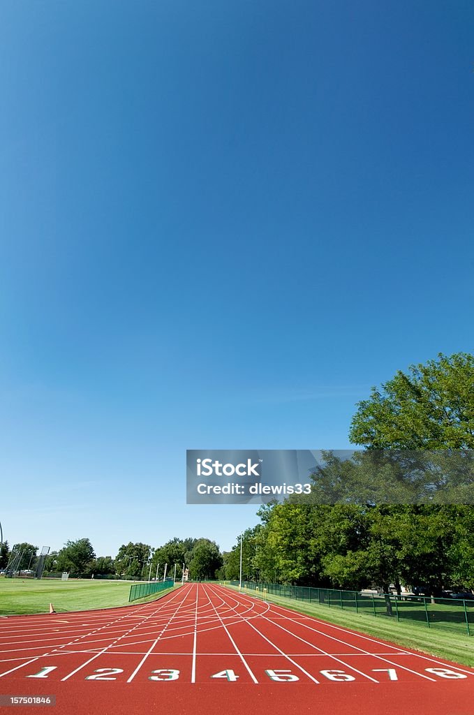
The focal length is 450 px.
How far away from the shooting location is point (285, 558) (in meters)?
51.6

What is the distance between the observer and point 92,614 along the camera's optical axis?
1115 inches

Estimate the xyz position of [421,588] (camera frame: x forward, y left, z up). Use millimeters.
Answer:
(66312, -27499, -34296)

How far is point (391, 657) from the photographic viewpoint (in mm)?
15578

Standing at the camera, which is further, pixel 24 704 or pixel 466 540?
pixel 466 540

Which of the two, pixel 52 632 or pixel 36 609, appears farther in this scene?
pixel 36 609

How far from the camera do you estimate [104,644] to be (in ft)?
53.6

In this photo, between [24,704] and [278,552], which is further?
[278,552]

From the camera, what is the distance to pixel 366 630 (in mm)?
22547

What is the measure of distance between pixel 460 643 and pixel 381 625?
24.5 ft

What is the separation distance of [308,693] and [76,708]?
17.6 feet

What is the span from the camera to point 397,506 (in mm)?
32812

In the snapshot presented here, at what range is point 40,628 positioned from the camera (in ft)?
66.2

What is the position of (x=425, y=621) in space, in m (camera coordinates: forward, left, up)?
(27.23, -11.51, -16.13)

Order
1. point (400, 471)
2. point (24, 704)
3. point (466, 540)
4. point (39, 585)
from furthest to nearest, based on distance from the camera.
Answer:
1. point (39, 585)
2. point (400, 471)
3. point (466, 540)
4. point (24, 704)

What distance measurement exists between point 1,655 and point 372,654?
40.7 feet

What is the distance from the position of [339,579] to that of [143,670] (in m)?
27.5

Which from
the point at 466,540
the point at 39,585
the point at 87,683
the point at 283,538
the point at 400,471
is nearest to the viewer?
the point at 87,683

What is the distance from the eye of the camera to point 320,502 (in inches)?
1719

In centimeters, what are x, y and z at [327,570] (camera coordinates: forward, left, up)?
(3681, -749, -1754)

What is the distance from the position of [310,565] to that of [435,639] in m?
33.6

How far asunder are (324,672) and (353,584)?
96.3 feet

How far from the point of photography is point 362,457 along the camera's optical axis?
38125 millimetres
